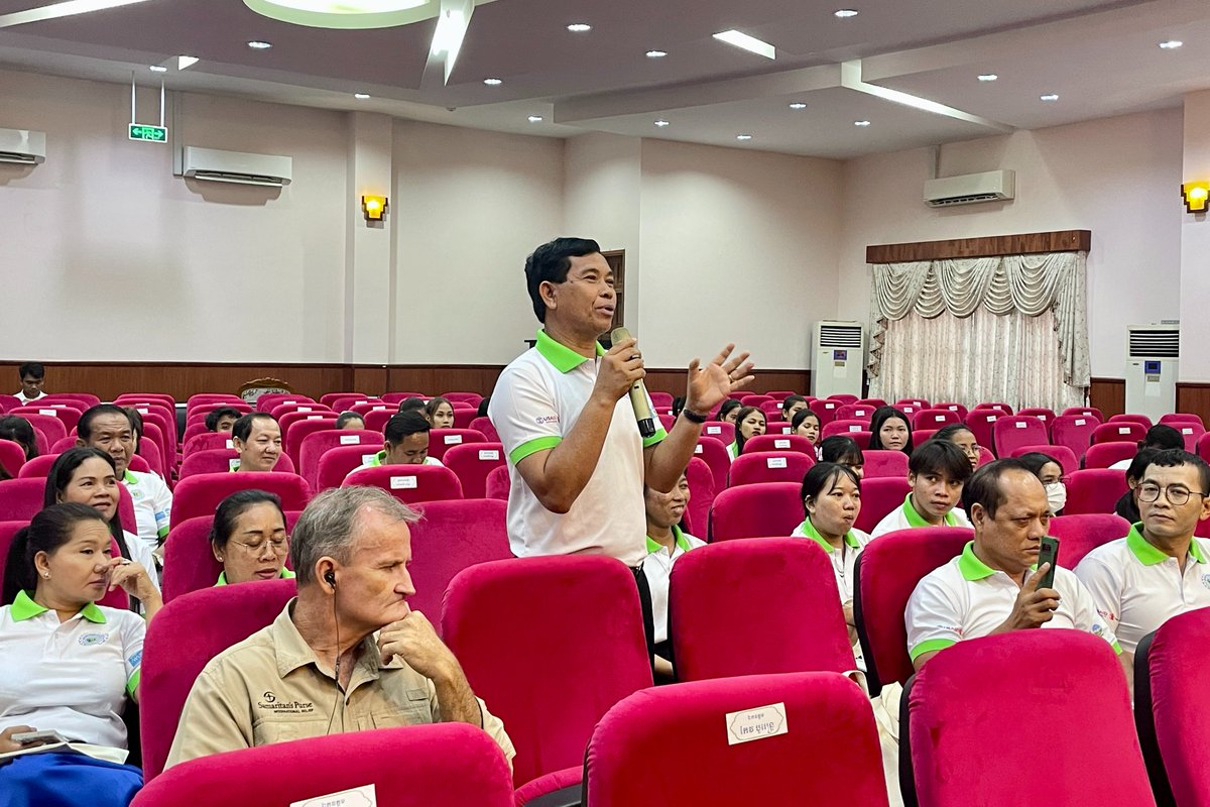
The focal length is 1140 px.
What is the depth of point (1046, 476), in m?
5.422
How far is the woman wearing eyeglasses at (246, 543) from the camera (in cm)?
328.1
